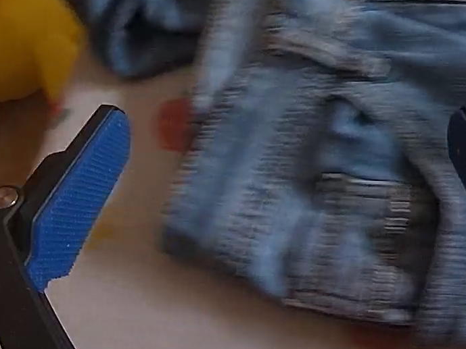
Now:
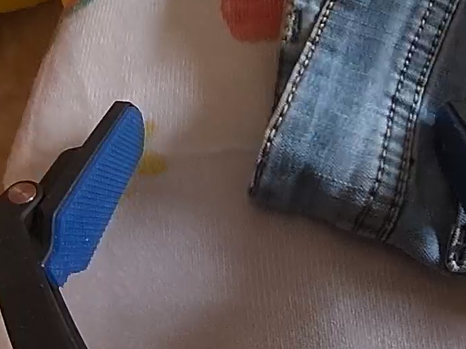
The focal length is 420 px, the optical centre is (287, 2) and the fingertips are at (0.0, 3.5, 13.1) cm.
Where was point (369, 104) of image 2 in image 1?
[230, 193]
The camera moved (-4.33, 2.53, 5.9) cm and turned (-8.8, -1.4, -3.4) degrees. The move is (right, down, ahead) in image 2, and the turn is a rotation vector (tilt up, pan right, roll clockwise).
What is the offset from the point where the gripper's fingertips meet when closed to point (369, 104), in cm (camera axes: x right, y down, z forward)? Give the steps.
Match in image 1: (230, 193)
Lens distortion: large, but it mostly cancels out here
With the camera's turn undone = (230, 193) rotated by (8.8, 1.4, 3.4) degrees = (234, 116)
Parallax in x = 234 - 369 = -135 px
Pixels from centre = 234 - 287 = -53 px
Depth = (focal length · move right - pixels from centre · move ahead) / parallax = (420 · (-4.33) - (-53) · 5.9) / (-135) = (-1818.6 - (-312.7)) / (-135) = -1505.9 / (-135) = 11.2 cm
Right of the camera = (x - centre x) · depth / focal length = (369 - 287) · 11.2 / 420 = 2.2 cm
Down from the camera = (y - centre y) · depth / focal length = (104 - 2) · 11.2 / 420 = 2.7 cm
Offset = (right, down, depth) - fingertips = (2.2, 2.7, 11.2) - (0.0, 3.5, 13.1) = (2.2, -0.8, -1.9) cm
Between the fingers? maybe
